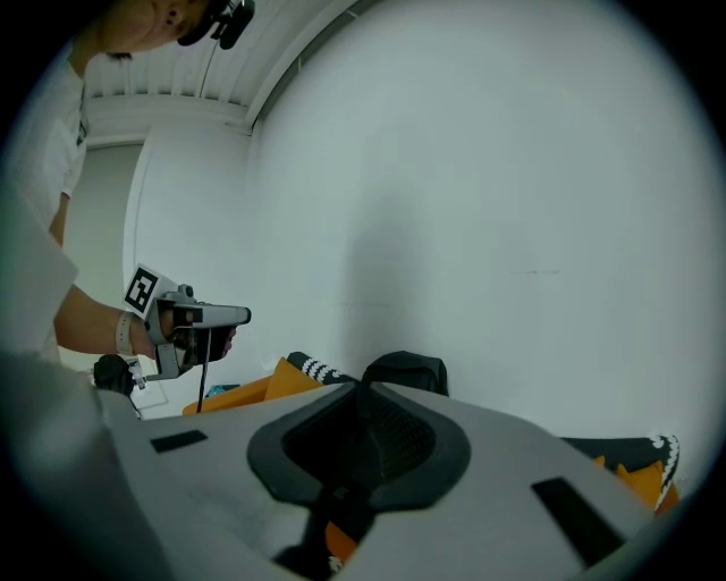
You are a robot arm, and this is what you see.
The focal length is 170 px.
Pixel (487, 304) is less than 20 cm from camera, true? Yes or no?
no
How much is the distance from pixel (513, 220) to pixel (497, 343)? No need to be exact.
about 25 cm
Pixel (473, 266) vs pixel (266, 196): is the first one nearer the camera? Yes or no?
yes
